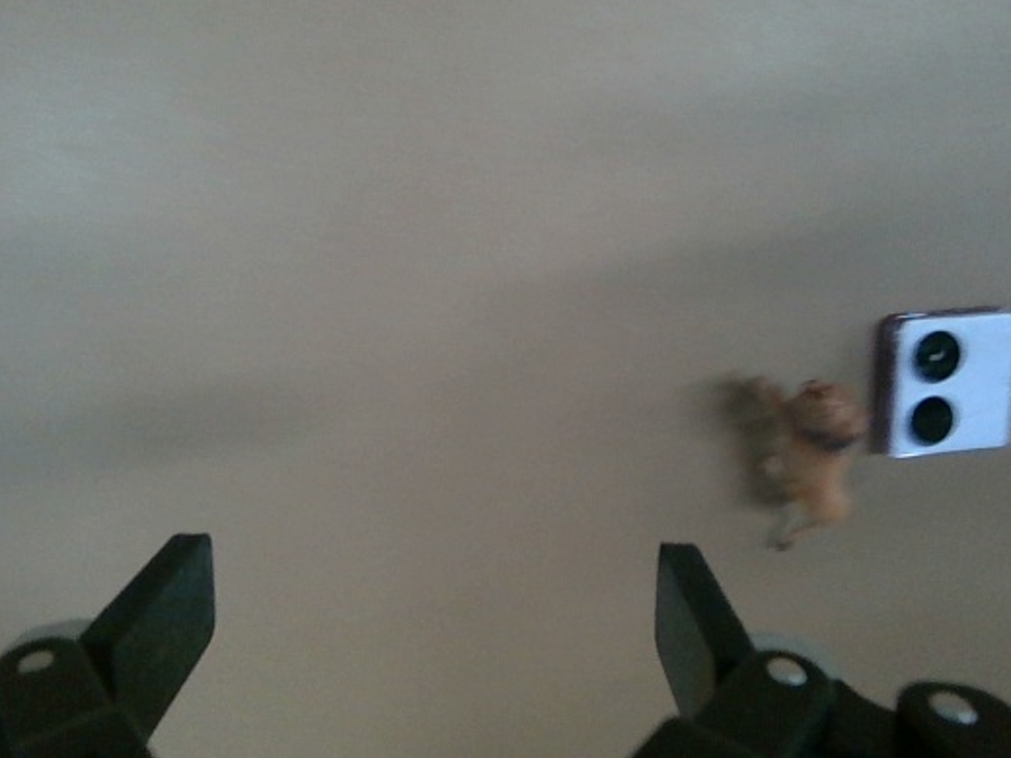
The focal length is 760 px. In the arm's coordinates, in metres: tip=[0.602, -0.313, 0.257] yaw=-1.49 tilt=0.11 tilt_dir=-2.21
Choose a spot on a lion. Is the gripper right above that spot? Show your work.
Lion: pixel (807, 453)
Spot straight below the gripper: (426, 338)
Offset right in the image ≈ 0.202 m
Offset up in the image ≈ -0.060 m
Image right, in the arm's axes = (cos(yaw), sin(yaw)) = (cos(-1.49), sin(-1.49)) = (0.081, -0.997)
Image up, in the arm's axes = (-sin(yaw), cos(yaw)) = (0.997, 0.081)
Move = offset right · image right + offset up · image up = 0.202 · (0.081, -0.997) + (-0.060) · (0.997, 0.081) = (-0.043, -0.206) m
Goal = tip + move = (0.602, -0.313) + (-0.043, -0.206) = (0.559, -0.519) m
Length of the move = √((-0.043)² + (-0.206)²) = 0.210 m
Lined up (within 0.02 m)? 0.210 ≥ 0.02, so no
